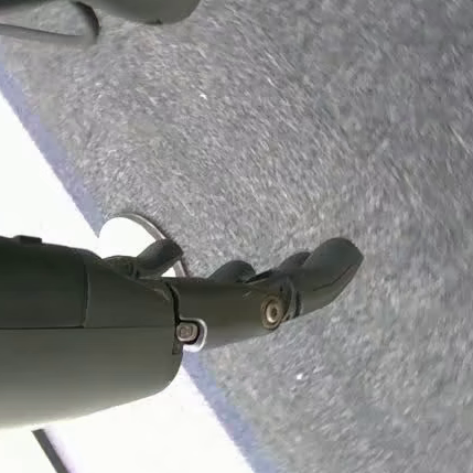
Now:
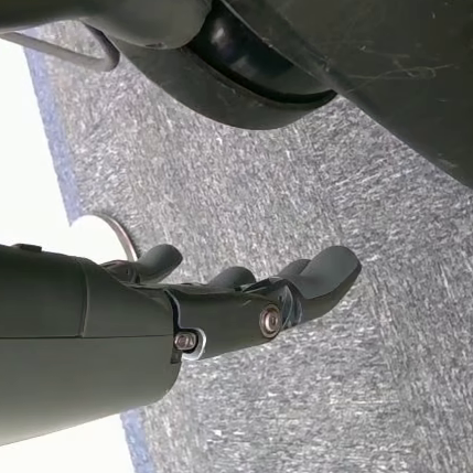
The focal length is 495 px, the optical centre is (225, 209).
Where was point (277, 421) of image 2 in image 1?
[351, 341]
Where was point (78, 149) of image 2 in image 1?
[81, 162]
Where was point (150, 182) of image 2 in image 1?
[155, 164]
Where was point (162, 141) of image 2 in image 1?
[152, 121]
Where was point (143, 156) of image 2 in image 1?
[141, 142]
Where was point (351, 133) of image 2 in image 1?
[322, 36]
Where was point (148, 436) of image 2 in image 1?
[238, 403]
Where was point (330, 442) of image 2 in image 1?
[407, 340]
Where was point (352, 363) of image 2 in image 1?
[400, 255]
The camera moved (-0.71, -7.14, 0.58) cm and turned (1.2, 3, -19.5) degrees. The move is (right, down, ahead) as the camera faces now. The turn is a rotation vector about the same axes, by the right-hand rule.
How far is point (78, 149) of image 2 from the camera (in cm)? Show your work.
Same point in image 1: (81, 162)
Lens distortion: small
With the camera's turn undone = (81, 162) rotated by (-1.2, -3, 19.5) degrees = (76, 121)
Shift in y = 121 − 149 = -28 px
Pixels from centre = 121 − 209 = -88 px
Depth = (focal length × move down − pixels from centre × move ahead) ÷ shift = (495 × (-7.14) − (-88) × 0.58) ÷ (-28) = (-3534.3 − (-51.04)) ÷ (-28) = -3483.26 ÷ (-28) = 124.4 cm
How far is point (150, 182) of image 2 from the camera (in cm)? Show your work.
Same point in image 1: (155, 164)
Lens distortion: small
With the camera's turn undone = (155, 164) rotated by (-1.2, -3, 19.5) degrees = (146, 149)
Shift in y = 149 − 182 = -33 px
Pixels from centre = 149 − 209 = -60 px
Depth = (focal length × move down − pixels from centre × move ahead) ÷ shift = (495 × (-7.14) − (-60) × 0.58) ÷ (-33) = (-3534.3 − (-34.8)) ÷ (-33) = -3499.5 ÷ (-33) = 106.0 cm
